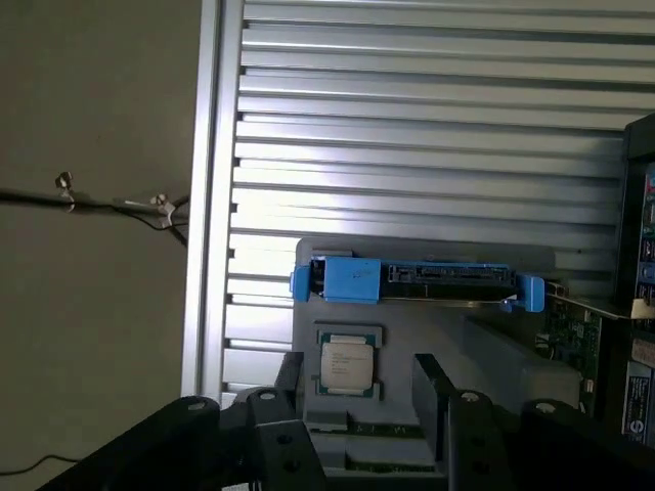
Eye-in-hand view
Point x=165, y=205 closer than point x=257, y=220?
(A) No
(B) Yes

A

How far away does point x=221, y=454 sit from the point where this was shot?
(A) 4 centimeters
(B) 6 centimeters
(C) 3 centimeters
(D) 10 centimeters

D

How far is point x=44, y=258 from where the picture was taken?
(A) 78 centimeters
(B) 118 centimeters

B

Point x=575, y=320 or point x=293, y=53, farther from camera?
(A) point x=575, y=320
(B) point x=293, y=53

B

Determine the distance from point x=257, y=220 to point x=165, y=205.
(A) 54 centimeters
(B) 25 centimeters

A

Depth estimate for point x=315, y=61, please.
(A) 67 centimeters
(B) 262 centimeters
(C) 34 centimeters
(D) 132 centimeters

C

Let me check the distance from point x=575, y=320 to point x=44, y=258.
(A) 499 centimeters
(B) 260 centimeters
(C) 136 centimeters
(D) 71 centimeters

C

